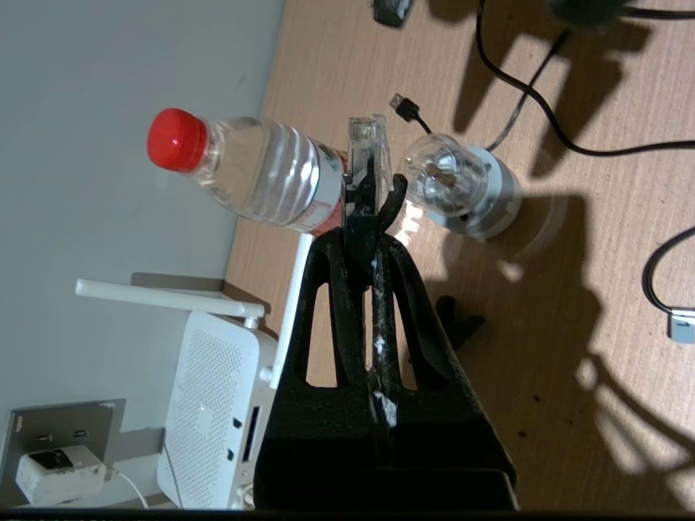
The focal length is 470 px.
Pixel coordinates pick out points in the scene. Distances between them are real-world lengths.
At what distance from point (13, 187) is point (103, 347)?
0.168 metres

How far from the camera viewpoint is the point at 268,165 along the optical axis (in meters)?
0.279

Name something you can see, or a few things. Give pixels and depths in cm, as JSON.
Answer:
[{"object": "white adapter", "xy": [58, 473], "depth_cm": 37.5}, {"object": "white router", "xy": [213, 412], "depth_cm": 45.9}, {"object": "grey wall socket", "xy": [69, 420], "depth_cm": 42.1}]

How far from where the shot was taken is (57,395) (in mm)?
420

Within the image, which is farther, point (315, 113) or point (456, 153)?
point (315, 113)

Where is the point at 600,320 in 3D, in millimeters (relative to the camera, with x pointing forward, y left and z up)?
(299, -154, -37)

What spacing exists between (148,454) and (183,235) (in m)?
0.245

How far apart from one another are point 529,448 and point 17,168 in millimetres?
447

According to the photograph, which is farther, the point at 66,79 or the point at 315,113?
the point at 315,113

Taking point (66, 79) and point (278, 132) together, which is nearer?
point (278, 132)

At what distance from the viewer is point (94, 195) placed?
0.424m

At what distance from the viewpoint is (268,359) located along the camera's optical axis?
1.447 feet

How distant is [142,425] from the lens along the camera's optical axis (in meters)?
0.491

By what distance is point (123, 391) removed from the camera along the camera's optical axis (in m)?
0.468

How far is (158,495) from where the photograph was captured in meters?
0.516

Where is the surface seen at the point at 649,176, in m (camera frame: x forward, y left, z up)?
(0.294, -0.180, 0.050)

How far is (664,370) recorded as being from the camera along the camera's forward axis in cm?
27.7

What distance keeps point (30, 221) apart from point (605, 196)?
0.443m
